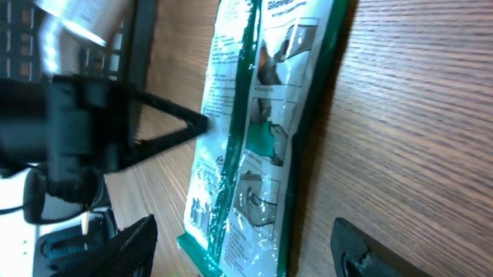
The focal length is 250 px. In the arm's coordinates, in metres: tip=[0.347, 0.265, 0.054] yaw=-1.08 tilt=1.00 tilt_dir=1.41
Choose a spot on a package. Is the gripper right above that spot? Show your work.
Package: pixel (274, 38)
Going straight down, the gripper lands at: (338, 210)
Error right in the image ≈ -0.032 m
Error up in the image ≈ 0.106 m
Image right, in the arm's axes = (cos(yaw), sin(yaw)) = (cos(-1.08), sin(-1.08)) = (0.471, -0.882)
Image up, in the arm's axes = (-sin(yaw), cos(yaw)) = (0.882, 0.471)
Move = error right × image right + error up × image up = -0.032 × (0.471, -0.882) + 0.106 × (0.882, 0.471) = (0.078, 0.078) m
Goal = tip + move = (0.347, 0.265) + (0.078, 0.078) = (0.425, 0.343) m
Length of the move = √(0.078² + 0.078²) = 0.110 m
Lined up (within 0.02 m)? 0.110 ≥ 0.02, so no
